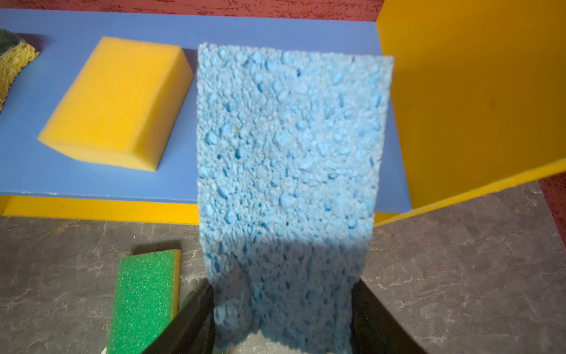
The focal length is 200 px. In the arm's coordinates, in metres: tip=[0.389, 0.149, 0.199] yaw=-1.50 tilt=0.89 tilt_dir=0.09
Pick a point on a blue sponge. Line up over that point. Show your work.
Blue sponge: pixel (290, 138)
Going straight down, the gripper lands at: (280, 273)
Gap right in the image ≈ 0.005 m
Gap up in the image ≈ 0.046 m
Image right, in the arm's axes = (cos(yaw), sin(yaw)) = (cos(-1.50), sin(-1.50)) = (0.071, -0.997)
Image up, in the arm's axes = (-sin(yaw), cos(yaw)) = (0.997, 0.071)
Move = gap right · image right + gap up · image up = 0.005 · (0.071, -0.997) + 0.046 · (0.997, 0.071) = (0.046, -0.002) m
Goal = tip + move = (0.389, 0.149) + (0.046, -0.002) = (0.435, 0.147) m
Distance to move = √(0.046² + (-0.002)²) = 0.046 m
Lined up already (within 0.02 m)? 0.046 ≥ 0.02, so no
